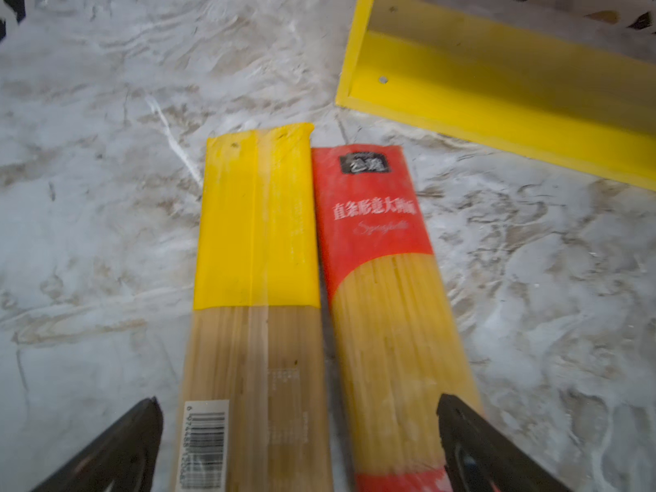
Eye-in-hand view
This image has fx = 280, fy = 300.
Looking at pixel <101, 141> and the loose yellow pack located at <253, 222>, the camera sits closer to the loose yellow pack located at <253, 222>.
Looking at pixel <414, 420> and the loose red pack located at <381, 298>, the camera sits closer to pixel <414, 420>.
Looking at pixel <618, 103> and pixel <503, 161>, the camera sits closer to pixel <503, 161>.
